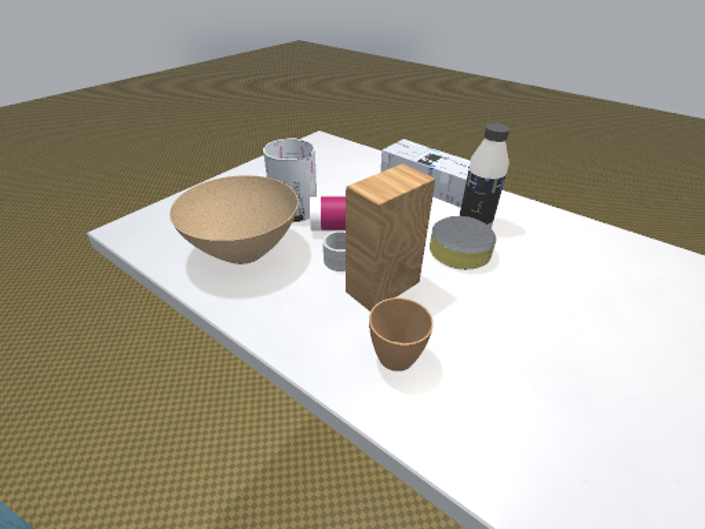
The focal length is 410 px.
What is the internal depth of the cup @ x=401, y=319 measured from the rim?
about 5.3 centimeters

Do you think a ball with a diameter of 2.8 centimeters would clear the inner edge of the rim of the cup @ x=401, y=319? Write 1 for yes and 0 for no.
1

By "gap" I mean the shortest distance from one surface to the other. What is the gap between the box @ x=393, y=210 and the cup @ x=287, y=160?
about 16.2 centimeters

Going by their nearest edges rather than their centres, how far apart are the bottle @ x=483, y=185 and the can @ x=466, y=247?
about 1.4 centimeters

